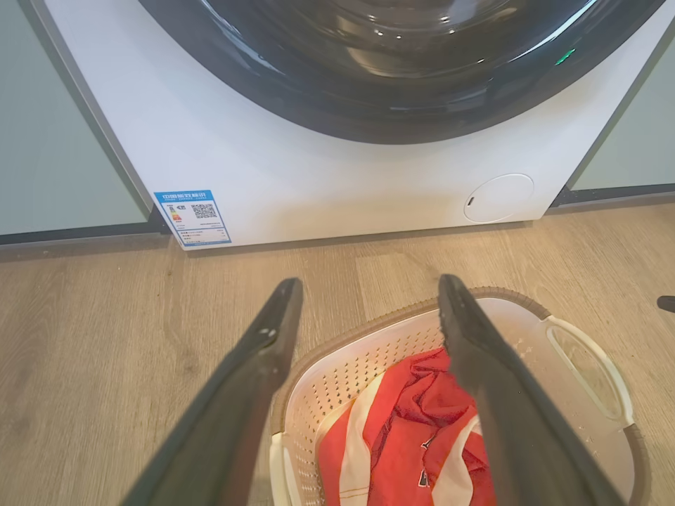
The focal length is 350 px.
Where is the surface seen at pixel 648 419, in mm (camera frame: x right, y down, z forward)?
(411, 223, 405)

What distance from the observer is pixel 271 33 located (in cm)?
28.2

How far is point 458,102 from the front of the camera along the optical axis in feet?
1.054

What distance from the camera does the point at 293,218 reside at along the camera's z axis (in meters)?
0.496

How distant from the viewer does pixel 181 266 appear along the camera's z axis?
1.817 feet

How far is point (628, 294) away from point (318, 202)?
523 mm

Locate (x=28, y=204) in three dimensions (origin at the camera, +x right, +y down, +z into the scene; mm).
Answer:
(-370, -58, 443)

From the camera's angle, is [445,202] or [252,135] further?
[445,202]

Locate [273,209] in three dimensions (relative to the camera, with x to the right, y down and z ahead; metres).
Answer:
(-0.084, -0.059, 0.477)

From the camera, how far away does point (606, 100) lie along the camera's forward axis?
14.98 inches

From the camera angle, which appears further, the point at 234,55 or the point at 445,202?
the point at 445,202

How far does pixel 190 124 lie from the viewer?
361 mm

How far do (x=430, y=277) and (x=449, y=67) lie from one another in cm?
31.6

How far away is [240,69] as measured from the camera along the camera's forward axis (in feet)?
0.955

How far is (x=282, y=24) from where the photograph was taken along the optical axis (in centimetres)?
28.2

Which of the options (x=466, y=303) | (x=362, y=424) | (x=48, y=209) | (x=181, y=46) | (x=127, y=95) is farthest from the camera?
(x=48, y=209)

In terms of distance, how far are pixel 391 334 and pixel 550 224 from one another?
0.447 m

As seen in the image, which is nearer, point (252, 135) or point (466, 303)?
point (466, 303)

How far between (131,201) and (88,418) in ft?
0.859

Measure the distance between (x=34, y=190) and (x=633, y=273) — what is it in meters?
0.874

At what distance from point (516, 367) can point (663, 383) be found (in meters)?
0.582

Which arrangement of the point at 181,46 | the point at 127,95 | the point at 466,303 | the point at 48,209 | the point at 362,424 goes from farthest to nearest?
the point at 48,209
the point at 362,424
the point at 127,95
the point at 181,46
the point at 466,303

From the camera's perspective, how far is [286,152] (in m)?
0.401
